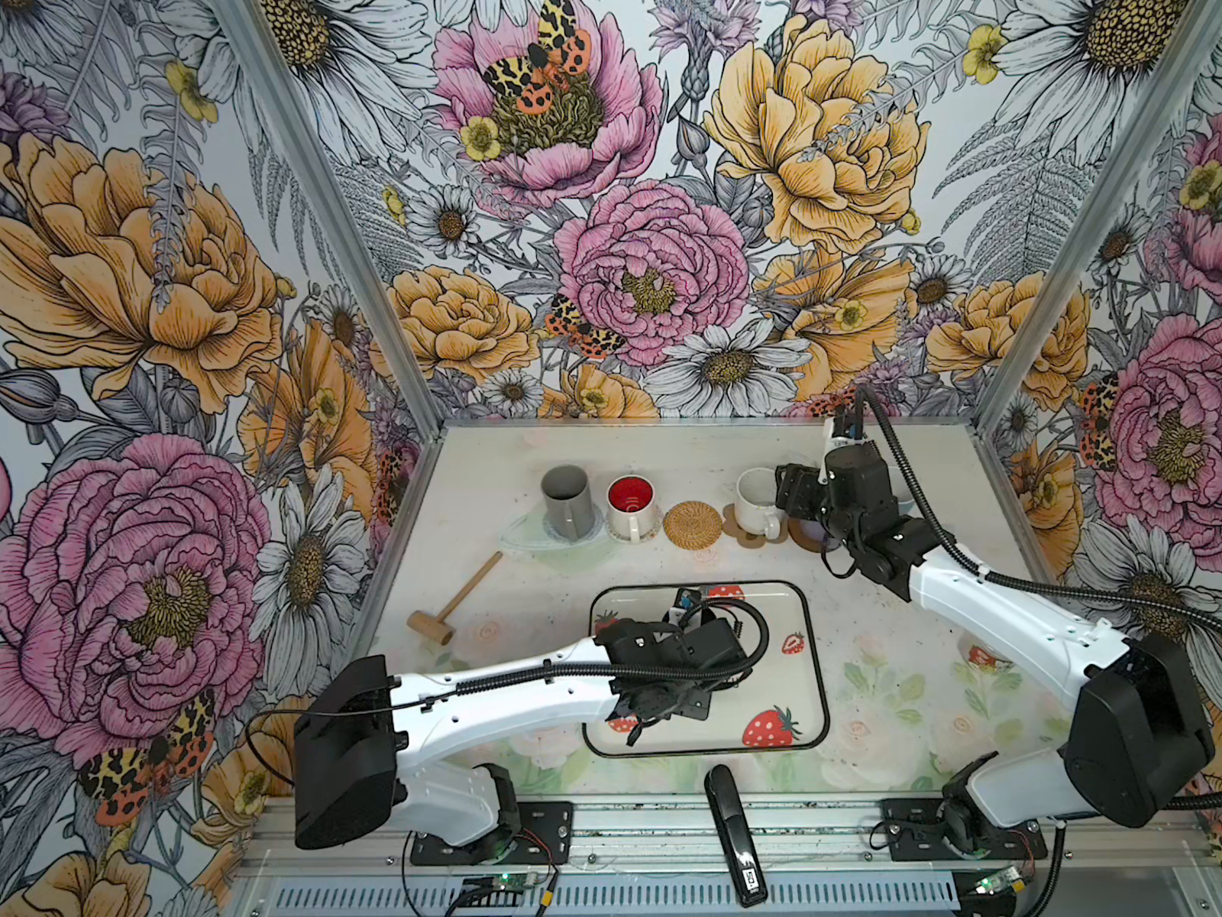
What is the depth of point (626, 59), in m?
0.794
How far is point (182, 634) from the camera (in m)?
0.652
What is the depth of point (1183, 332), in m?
0.792
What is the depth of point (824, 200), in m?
0.936
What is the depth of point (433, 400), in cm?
124.3
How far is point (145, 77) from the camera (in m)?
0.615
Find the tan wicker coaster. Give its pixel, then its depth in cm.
(693, 526), 107.1 cm
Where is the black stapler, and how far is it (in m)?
(745, 864), 0.695 m
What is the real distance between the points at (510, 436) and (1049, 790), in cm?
106.9
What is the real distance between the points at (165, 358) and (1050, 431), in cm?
132.3
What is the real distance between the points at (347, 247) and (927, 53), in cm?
92.1
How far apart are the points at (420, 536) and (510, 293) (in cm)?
47.1
